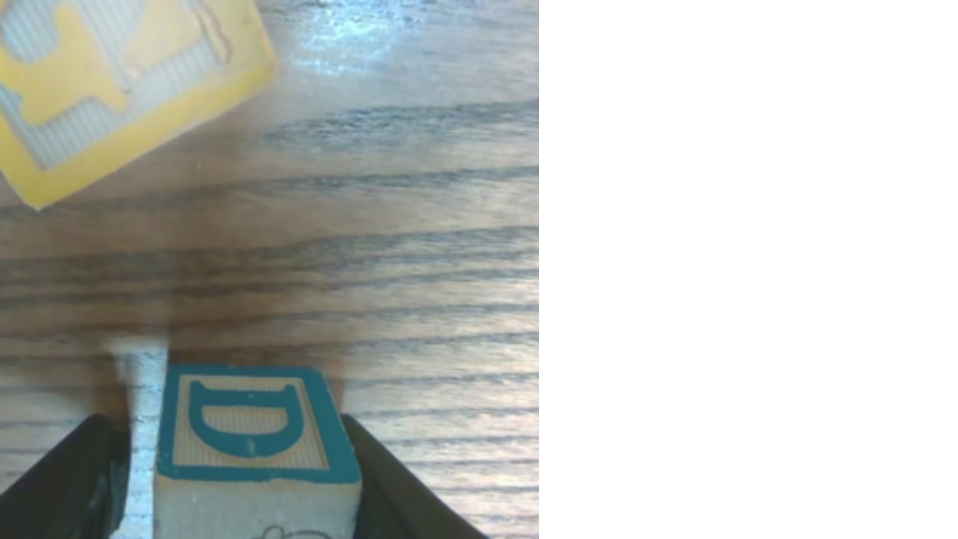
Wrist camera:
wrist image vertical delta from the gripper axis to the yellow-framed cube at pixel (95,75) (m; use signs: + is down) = -0.068
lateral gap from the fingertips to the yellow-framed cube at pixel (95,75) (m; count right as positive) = -0.010
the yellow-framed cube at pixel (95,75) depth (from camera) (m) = 0.047
